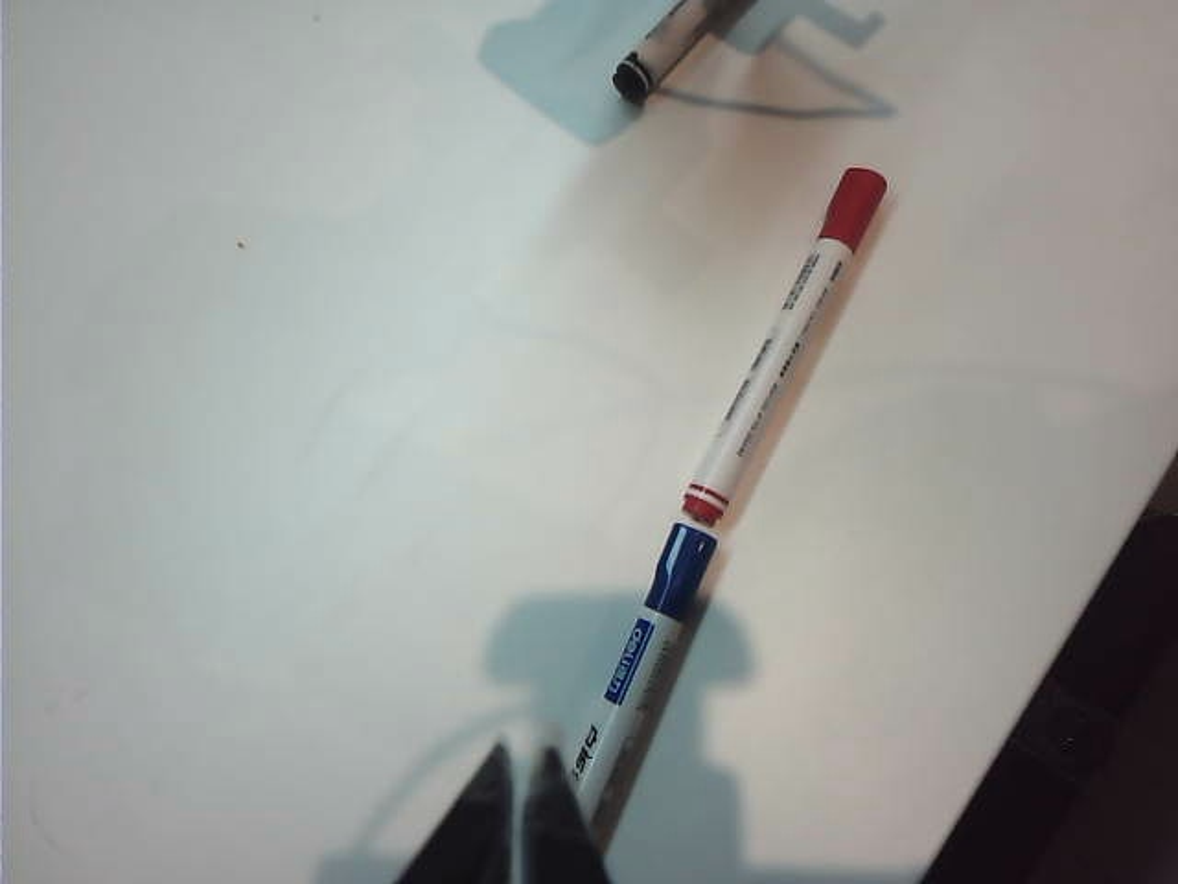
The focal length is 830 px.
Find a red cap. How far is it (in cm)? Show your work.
Location: (860, 188)
Endpoints: (836, 238), (871, 169)
Size in pixels = √((871 − 836)² + (238 − 169)²) = 77 px
True size ≈ 2.9 cm
Depth = focal length × true size / size in pixels = 830 × 2.9 / 77 = 31.3 cm
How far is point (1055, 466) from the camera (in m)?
0.283
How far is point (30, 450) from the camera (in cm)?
35.4
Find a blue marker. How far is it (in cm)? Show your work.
Location: (635, 686)
Endpoints: (617, 662), (663, 683)
Size in pixels = √((663 − 617)² + (683 − 662)²) = 51 px
True size ≈ 1.7 cm
Depth = focal length × true size / size in pixels = 830 × 1.7 / 51 = 27.7 cm
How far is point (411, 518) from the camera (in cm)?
31.7
